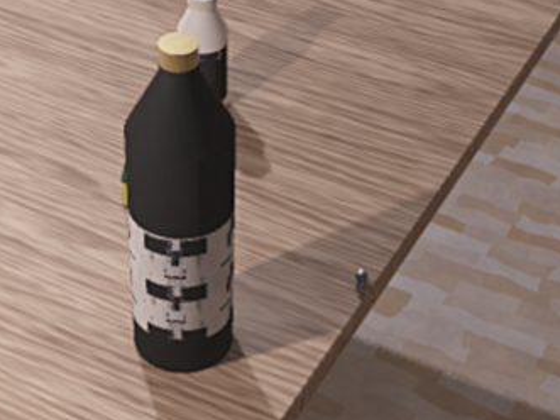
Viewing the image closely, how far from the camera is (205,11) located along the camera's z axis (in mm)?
1393

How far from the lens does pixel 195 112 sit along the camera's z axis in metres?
1.03

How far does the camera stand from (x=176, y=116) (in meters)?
1.03

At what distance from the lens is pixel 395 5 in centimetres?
164.7

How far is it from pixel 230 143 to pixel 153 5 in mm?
620

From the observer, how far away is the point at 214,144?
3.415ft

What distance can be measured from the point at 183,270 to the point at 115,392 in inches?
5.40

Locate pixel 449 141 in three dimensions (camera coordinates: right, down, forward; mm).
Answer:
(176, -71, 1448)

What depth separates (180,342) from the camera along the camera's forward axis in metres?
1.16

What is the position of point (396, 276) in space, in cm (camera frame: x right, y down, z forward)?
(19.8, 11.4, 236.3)

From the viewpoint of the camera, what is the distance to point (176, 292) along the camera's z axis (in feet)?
3.68

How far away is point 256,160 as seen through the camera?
1414mm

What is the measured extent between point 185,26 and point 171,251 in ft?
1.26
